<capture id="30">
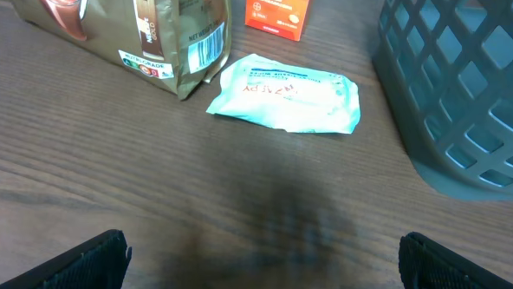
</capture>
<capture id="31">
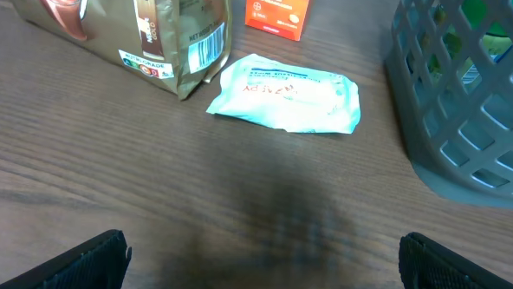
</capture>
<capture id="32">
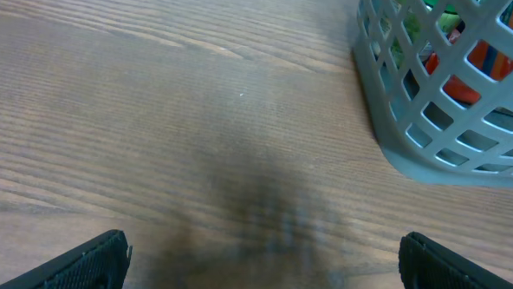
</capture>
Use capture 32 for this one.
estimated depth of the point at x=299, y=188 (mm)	218
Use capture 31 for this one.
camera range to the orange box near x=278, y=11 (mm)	304
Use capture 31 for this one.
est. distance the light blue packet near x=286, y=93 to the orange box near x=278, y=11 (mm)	124
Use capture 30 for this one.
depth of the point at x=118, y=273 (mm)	93
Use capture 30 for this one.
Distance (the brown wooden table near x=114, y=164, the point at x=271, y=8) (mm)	223
